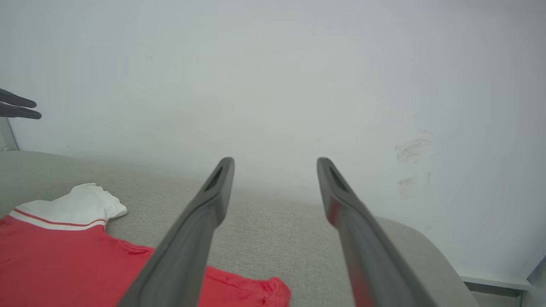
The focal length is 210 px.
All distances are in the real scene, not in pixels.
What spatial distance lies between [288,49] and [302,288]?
477mm

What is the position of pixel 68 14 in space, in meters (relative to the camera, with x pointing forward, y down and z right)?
(0.560, -0.388, -0.576)

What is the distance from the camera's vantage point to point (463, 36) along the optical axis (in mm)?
424

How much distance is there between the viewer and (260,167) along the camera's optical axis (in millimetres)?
614

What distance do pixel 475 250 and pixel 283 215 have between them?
638mm

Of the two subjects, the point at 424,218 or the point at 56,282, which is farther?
the point at 424,218

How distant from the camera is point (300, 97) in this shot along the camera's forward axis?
53.0 cm

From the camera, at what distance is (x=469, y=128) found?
1.578 feet

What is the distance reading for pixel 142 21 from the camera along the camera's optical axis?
53.3 cm

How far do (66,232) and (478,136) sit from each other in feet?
2.72

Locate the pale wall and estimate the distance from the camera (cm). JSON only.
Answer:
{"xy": [273, 64], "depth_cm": 51.3}

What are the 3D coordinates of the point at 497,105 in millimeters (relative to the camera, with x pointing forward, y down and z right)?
(453, -105, 513)

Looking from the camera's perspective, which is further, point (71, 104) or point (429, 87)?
point (71, 104)

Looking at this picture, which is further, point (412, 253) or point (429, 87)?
point (429, 87)

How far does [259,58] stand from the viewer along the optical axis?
1.688ft

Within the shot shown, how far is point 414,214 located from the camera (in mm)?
581

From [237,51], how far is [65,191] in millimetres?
463

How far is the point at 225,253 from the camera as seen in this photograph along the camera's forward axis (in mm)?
293
